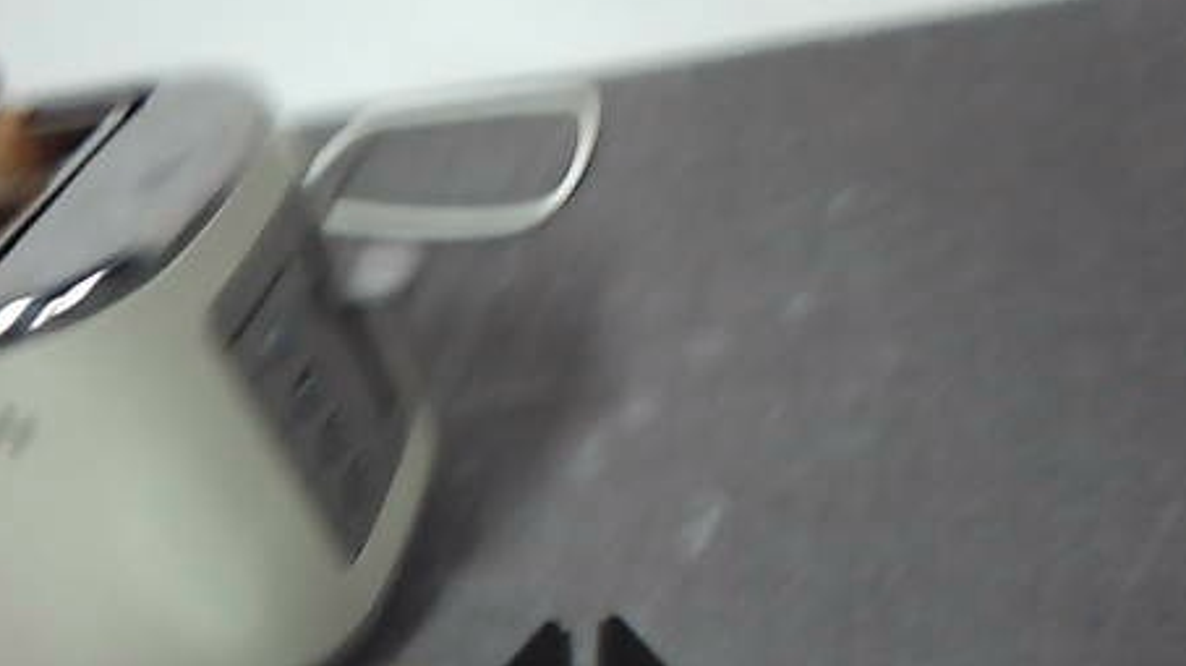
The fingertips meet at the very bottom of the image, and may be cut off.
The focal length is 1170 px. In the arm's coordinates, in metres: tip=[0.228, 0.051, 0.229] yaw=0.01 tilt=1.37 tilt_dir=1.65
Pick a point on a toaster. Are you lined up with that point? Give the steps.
Toaster: at (37, 458)
Going straight down, the gripper lands: below the image
Error right in the image ≈ -0.173 m
Error up in the image ≈ 0.170 m
Image right, in the arm's axes = (cos(yaw), sin(yaw)) = (cos(0.01), sin(0.01)) = (1.000, 0.010)
Image up, in the arm's axes = (-sin(yaw), cos(yaw)) = (-0.010, 1.000)
Move = error right × image right + error up × image up = -0.173 × (1.000, 0.010) + 0.170 × (-0.010, 1.000) = (-0.175, 0.168) m
New position = tip + move = (0.228, 0.051) + (-0.175, 0.168) = (0.053, 0.219) m
Length of the move = √((-0.175)² + 0.168²) = 0.243 m
Lined up (within 0.02 m)? 0.243 ≥ 0.02, so no
